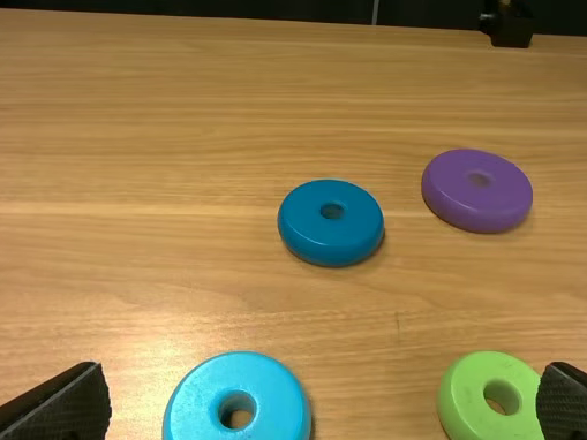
1. Depth reading at the surface at (x=566, y=158)?
about 36.9 centimeters
2. Depth order question: does the surface at (x=574, y=406) come after the surface at (x=483, y=58) going away from the camera?
no
3. Find which of the surface at (x=269, y=148) and the surface at (x=360, y=362) lies farther from the camera.
the surface at (x=269, y=148)
4. Depth of the surface at (x=320, y=115) from the viewer?
about 40.3 centimeters
5. the depth at the surface at (x=505, y=152)?
about 37.2 centimeters
6. Estimate the distance that separates the surface at (x=360, y=362) and the surface at (x=566, y=158).
about 27.2 centimeters
7. Report the point-to-point distance between the surface at (x=574, y=406) and the surface at (x=505, y=152).
about 34.3 centimeters
